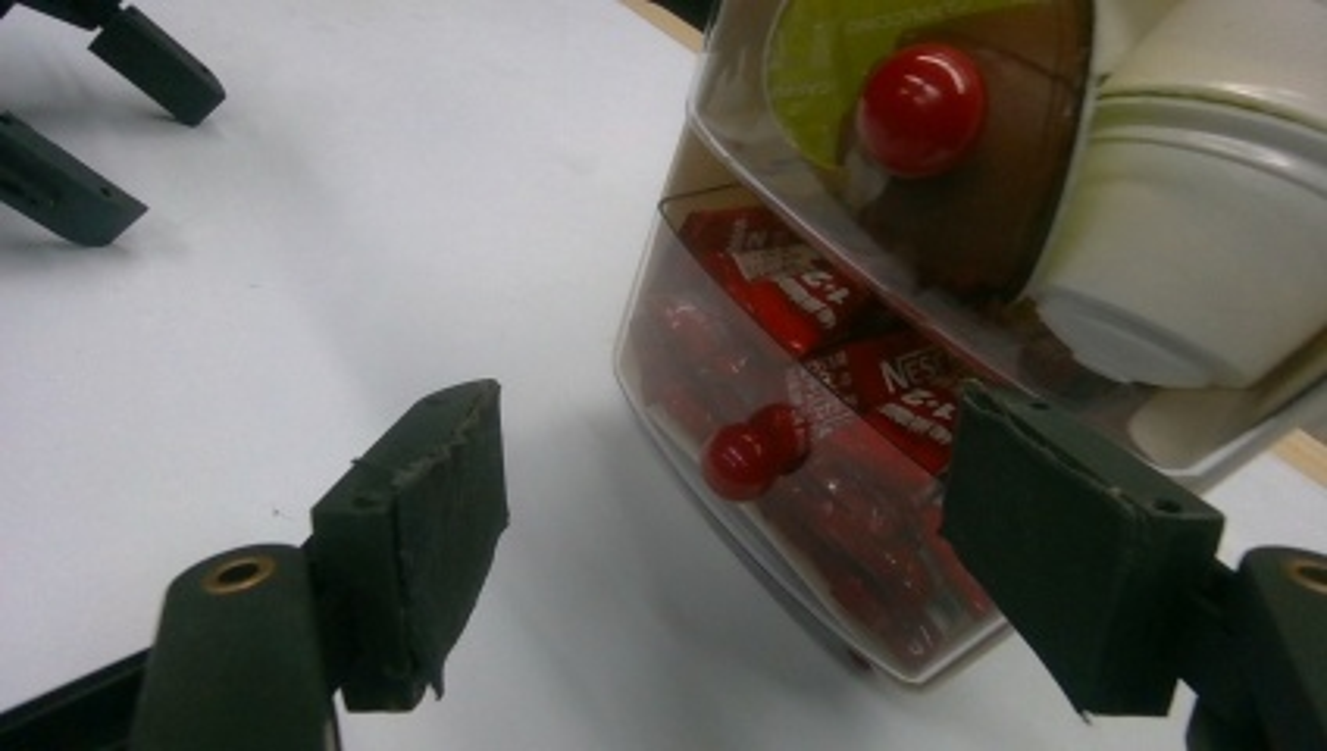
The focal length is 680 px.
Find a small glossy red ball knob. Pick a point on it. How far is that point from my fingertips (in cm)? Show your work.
Where the fingertips would meet: pixel (716, 415), depth ~ 11.2 cm
Small glossy red ball knob: pixel (924, 92), depth ~ 9.1 cm
Ahead = object depth - fingertip depth = 9.1 - 11.2 = -2.1 cm
Right of the fingertips ~ 2.6 cm
Down from the fingertips ~ -4.5 cm
Distance = sqrt(ahead**2 + right**2 + down**2) = sqrt((-2.1)**2 + 2.6**2 + (-4.5)**2) = 5.6 cm
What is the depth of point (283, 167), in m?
0.276
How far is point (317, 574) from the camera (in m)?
0.066
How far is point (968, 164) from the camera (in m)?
0.102
